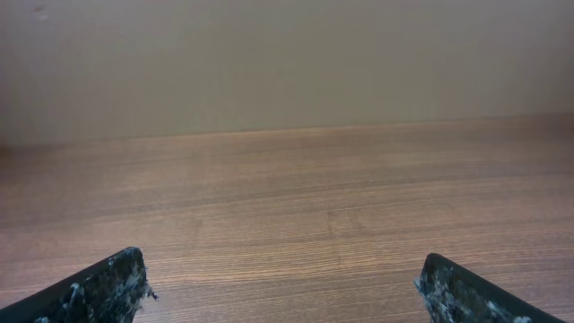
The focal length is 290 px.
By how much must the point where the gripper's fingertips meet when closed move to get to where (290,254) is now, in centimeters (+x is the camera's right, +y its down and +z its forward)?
(0.3, 6.9, 22.9)

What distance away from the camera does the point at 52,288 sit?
0.212 ft

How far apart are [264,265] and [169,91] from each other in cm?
41.8

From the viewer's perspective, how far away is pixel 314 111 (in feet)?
2.028

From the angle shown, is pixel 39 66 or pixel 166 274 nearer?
pixel 166 274

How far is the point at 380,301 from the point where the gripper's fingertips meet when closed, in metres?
0.219

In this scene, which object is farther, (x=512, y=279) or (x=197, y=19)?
(x=197, y=19)

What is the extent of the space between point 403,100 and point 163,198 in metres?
0.505

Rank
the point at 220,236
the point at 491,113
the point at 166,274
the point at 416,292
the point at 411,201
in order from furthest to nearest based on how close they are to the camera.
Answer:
the point at 491,113 > the point at 411,201 > the point at 220,236 > the point at 166,274 > the point at 416,292

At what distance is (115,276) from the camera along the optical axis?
7.9 cm

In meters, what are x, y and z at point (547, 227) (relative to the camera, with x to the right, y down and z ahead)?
(0.313, 0.079, 0.348)

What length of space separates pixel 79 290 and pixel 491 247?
38.4 cm

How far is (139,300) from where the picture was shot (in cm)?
9.3

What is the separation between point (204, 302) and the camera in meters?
0.274

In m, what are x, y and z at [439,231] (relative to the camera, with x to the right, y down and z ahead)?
(0.183, 0.083, 0.349)

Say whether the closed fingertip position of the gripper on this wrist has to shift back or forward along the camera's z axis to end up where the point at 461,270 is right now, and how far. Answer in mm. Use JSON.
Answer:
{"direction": "back", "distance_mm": 18}

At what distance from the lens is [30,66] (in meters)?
0.530

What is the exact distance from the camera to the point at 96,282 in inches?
2.82

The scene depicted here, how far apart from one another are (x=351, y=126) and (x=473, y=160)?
23.8 centimetres

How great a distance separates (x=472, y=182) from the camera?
1.428 feet

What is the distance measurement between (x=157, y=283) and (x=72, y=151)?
423 mm

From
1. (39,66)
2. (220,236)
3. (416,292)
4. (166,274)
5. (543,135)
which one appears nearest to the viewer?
(416,292)

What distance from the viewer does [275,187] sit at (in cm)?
44.0

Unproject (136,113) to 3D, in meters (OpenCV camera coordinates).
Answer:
(-0.308, -0.099, 0.589)

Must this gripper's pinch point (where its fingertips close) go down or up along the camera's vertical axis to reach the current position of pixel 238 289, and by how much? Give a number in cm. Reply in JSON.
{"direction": "down", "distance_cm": 9.2}

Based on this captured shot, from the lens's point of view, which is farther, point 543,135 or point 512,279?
point 543,135

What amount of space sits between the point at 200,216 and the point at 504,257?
0.358 metres
